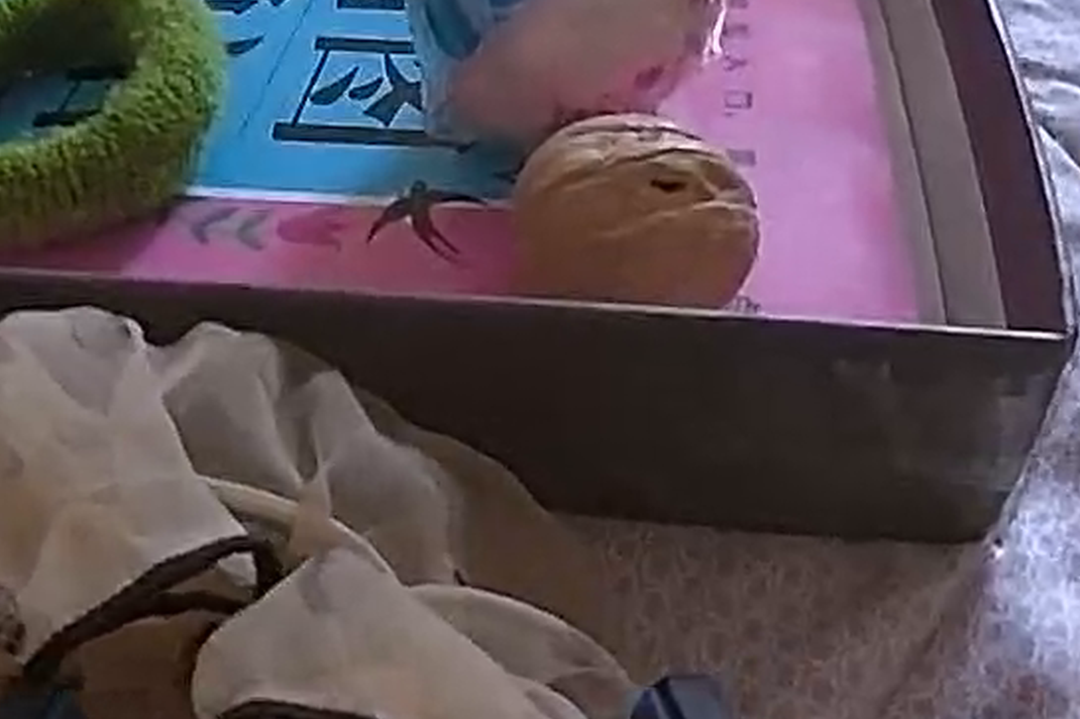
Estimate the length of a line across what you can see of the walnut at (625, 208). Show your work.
Actual span ≈ 3.4 cm
Opposite edges: (511, 199), (759, 219)
Apparent span = √((759 − 511)² + (219 − 199)²) = 249 px
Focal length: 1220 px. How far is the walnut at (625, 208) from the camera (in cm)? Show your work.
Distance = focal length × actual span / apparent span = 1220 × 3.4 / 249 = 16.7 cm
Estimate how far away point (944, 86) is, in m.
0.196
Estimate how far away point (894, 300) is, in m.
0.171
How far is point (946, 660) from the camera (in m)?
0.136
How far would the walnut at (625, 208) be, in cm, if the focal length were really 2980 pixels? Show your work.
Distance = focal length × actual span / apparent span = 2980 × 3.4 / 249 = 40.7 cm
